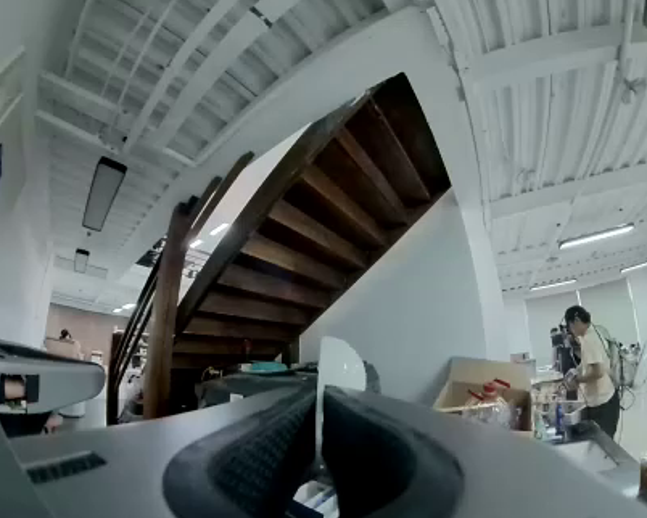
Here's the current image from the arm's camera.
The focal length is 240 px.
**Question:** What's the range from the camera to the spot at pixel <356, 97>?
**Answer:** 1078 mm

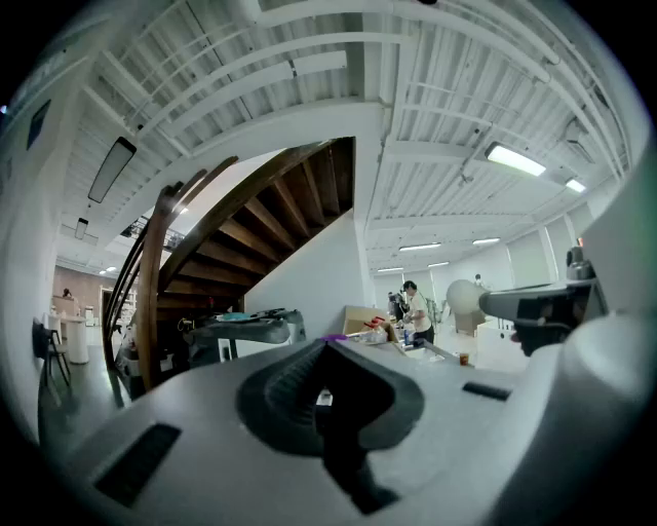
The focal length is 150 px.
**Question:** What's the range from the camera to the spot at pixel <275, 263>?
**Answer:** 2119 mm

